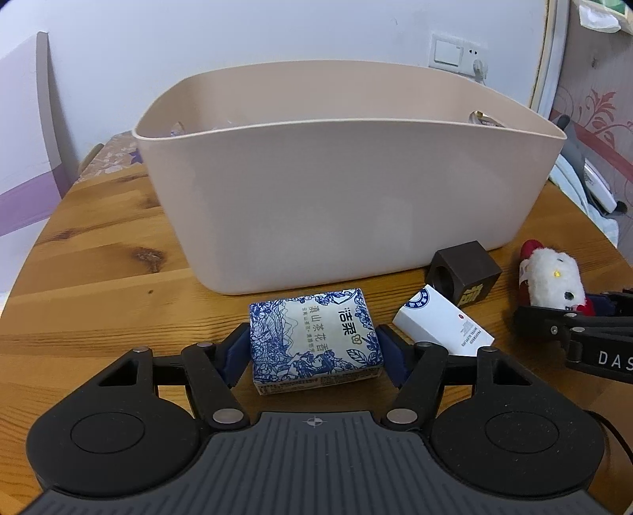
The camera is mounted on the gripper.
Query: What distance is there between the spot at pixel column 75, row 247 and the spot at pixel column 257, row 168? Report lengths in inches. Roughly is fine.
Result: about 10 inches
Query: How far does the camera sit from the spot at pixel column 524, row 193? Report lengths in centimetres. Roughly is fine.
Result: about 17 centimetres
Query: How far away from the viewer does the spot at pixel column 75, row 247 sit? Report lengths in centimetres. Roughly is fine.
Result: about 23 centimetres
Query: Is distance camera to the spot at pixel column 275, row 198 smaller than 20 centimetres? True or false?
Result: true
